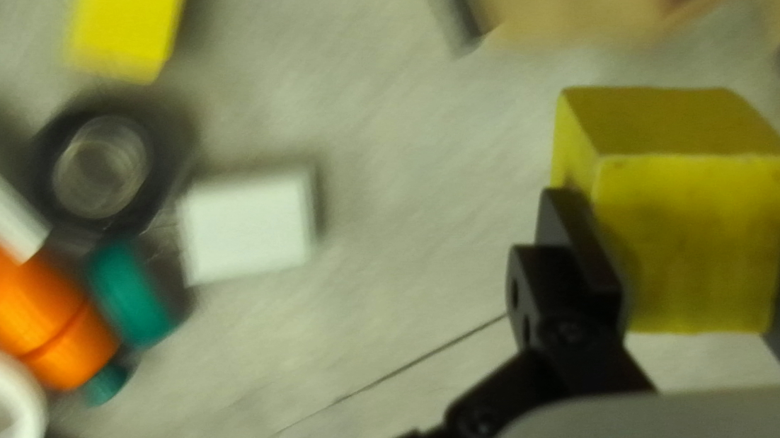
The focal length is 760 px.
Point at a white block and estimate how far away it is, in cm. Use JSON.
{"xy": [248, 228], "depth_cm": 32.8}
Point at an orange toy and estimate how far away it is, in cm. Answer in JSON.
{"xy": [37, 315], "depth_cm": 30.5}
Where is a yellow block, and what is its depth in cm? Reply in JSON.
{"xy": [696, 236], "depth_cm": 14.7}
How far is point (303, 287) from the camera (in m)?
0.367
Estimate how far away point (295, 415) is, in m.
0.380
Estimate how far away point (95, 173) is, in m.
0.303
